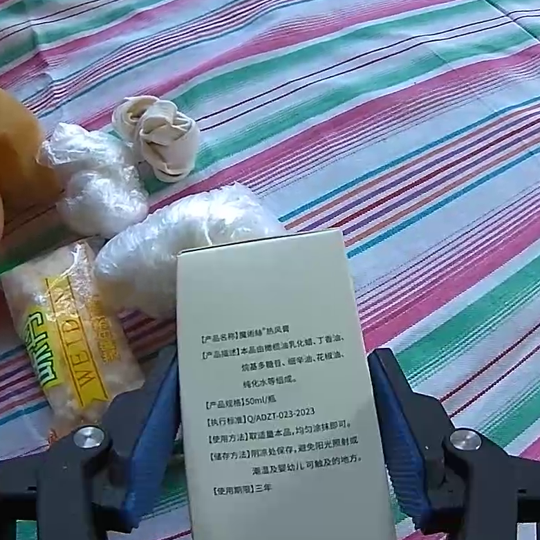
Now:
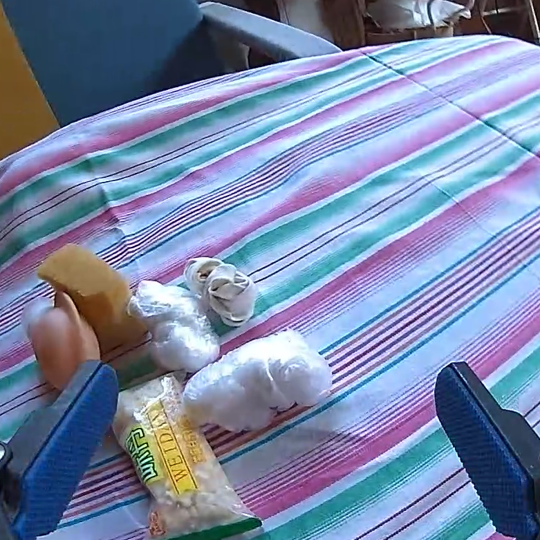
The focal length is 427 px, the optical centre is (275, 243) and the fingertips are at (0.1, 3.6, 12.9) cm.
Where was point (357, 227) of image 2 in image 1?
[333, 79]
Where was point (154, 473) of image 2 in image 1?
[53, 375]
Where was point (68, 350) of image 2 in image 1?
out of view
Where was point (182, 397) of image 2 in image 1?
[93, 270]
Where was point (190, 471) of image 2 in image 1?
[98, 373]
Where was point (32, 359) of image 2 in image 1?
out of view
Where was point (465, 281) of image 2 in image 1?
[462, 157]
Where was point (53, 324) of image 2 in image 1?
out of view
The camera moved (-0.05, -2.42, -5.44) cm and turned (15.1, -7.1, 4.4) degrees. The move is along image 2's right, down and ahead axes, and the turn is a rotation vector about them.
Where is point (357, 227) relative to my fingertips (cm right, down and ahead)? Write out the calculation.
In image 1: (333, 79)
Lens distortion: too large to triangulate
Depth ≈ 29.8 cm
Right of the camera = (x − centre x) × depth / focal length = (357 − 275) × 29.8 / 427 = 5.7 cm
Down from the camera = (y − centre y) × depth / focal length = (227 − 243) × 29.8 / 427 = -1.1 cm
From the fingertips = (right, down, depth) − fingertips = (5.7, -1.1, 29.8) − (0.1, 3.6, 12.9) = (5.6, -4.7, 16.9) cm
Between the fingers? no
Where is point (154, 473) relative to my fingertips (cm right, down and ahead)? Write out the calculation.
In image 1: (53, 375)
Lens distortion: too large to triangulate
Depth ≈ 18.0 cm
Right of the camera ≈ -5.9 cm
Down from the camera ≈ 11.2 cm
From the fingertips = (right, down, depth) − fingertips = (-5.9, 11.2, 18.0) − (0.1, 3.6, 12.9) = (-6.0, 7.6, 5.1) cm
Between the fingers? no
